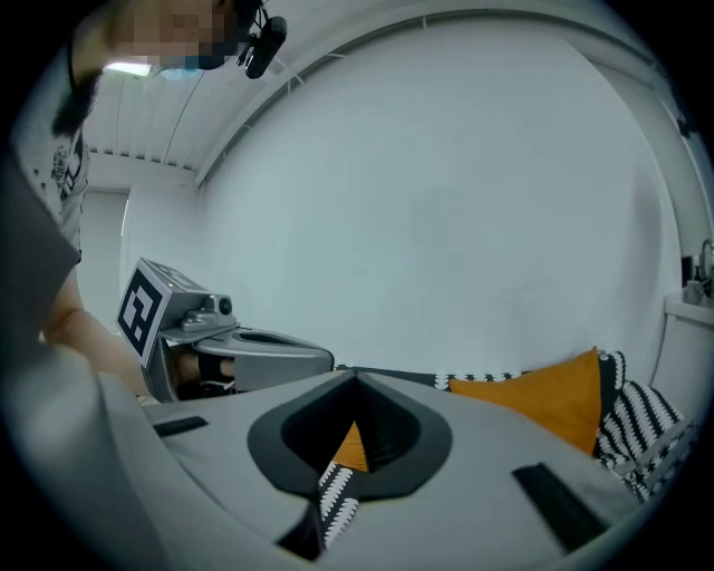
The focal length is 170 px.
Q: Assess if the point at (340, 148) is at a larger distance from the camera than the point at (476, 312). Answer yes or no.
A: yes
